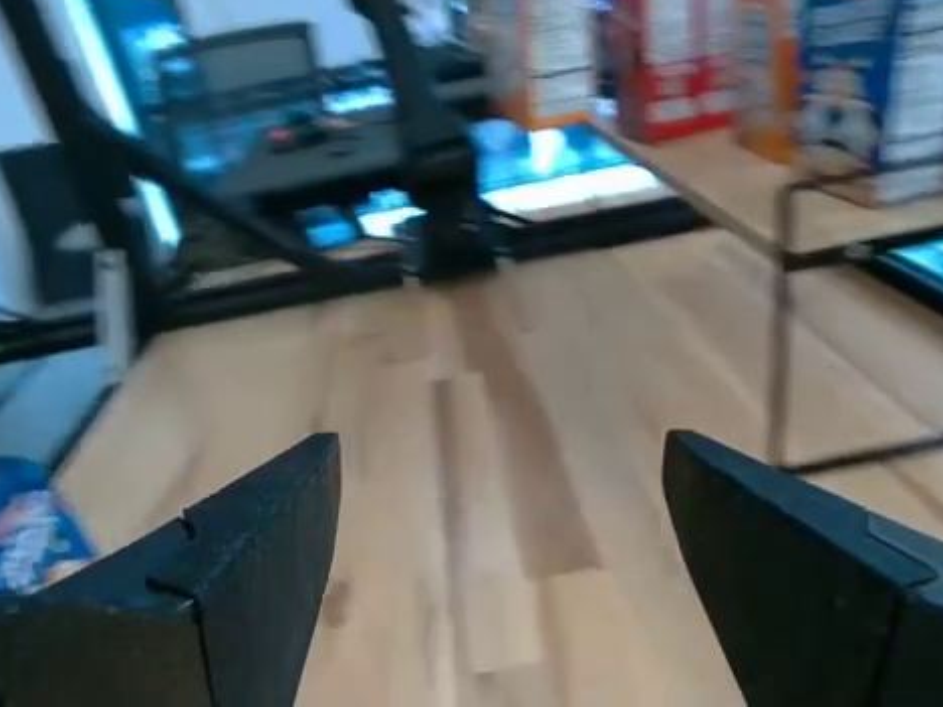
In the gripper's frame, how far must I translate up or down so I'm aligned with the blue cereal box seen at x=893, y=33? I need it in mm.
Up: 86 mm
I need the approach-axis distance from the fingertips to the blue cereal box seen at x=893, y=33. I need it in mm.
Roughly 247 mm
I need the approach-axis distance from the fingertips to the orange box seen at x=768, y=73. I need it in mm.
Roughly 369 mm
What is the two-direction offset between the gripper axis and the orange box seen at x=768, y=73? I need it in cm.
Right: 20.0 cm and up: 7.3 cm
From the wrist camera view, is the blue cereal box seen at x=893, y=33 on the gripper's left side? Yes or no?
No
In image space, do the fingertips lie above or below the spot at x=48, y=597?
Above
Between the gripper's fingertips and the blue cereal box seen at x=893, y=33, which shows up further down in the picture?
The gripper's fingertips
